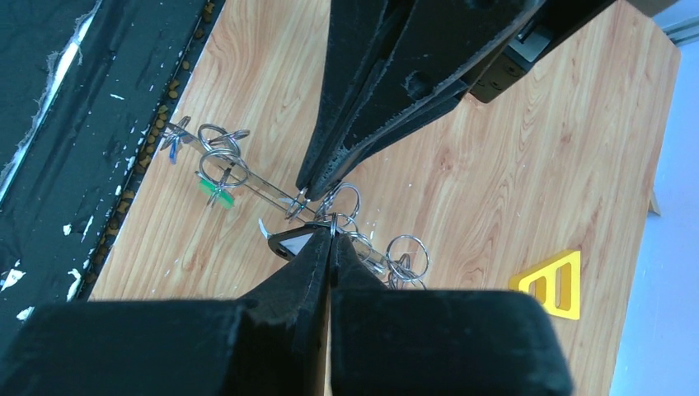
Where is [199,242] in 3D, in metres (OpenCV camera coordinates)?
(-0.123, 0.038, 0.294)

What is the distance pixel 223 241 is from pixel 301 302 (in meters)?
0.24

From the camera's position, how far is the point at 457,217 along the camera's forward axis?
0.41 meters

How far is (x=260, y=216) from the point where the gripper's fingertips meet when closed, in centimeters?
18.1

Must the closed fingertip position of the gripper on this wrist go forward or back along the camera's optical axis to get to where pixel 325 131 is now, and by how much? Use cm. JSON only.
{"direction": "back", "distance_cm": 2.2}

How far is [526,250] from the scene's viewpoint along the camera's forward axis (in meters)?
0.47

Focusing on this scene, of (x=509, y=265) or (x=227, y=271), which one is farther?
(x=509, y=265)

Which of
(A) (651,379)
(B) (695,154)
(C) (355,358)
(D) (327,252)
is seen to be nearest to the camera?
(C) (355,358)

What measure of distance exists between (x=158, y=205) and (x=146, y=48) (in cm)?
12.5

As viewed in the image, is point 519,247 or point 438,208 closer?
point 438,208

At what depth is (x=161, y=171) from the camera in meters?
0.28

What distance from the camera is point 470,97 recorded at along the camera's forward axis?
42.4cm

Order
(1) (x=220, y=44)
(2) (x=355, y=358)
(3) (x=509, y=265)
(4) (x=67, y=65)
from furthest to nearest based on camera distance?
(3) (x=509, y=265) → (1) (x=220, y=44) → (4) (x=67, y=65) → (2) (x=355, y=358)

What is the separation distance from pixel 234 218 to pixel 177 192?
5.0cm

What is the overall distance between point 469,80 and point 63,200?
11.21 inches

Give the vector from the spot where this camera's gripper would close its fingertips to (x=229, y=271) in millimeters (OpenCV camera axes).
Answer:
(-94, 47, 155)

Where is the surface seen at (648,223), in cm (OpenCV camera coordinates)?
(52.0, 4.7, 60.2)

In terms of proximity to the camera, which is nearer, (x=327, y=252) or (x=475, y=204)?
(x=327, y=252)

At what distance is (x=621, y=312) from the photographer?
560mm

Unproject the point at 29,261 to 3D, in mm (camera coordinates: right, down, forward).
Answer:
(-223, 46, 246)

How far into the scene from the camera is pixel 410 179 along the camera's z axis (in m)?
0.39

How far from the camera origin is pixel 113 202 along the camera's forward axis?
0.27 meters

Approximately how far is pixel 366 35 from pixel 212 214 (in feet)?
0.80

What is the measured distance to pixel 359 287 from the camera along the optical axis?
87 millimetres

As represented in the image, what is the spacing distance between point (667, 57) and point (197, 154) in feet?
2.60

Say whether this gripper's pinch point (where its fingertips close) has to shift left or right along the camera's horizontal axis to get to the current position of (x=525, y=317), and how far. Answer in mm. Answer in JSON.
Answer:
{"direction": "right", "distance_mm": 23}

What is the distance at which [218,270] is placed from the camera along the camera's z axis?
301mm
